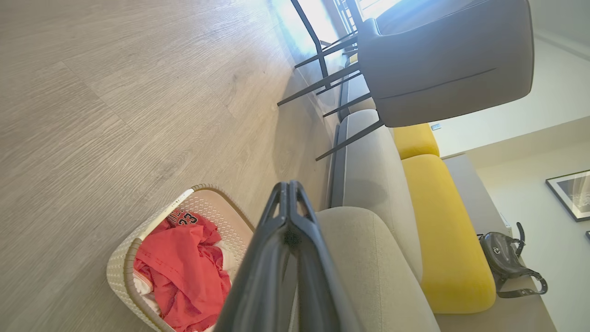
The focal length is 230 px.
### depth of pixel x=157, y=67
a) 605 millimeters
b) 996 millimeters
a)

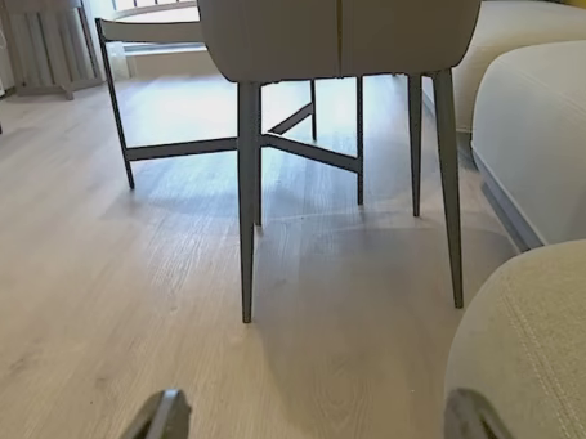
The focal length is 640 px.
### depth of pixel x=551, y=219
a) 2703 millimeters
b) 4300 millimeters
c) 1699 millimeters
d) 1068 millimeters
d)

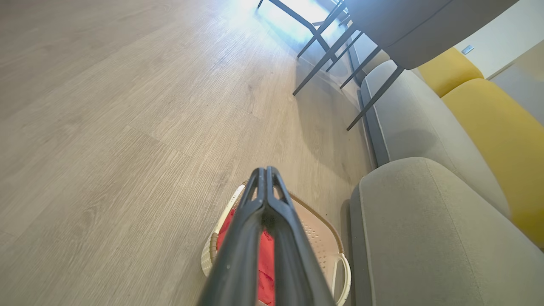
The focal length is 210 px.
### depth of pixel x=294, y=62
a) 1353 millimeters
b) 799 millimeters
a)

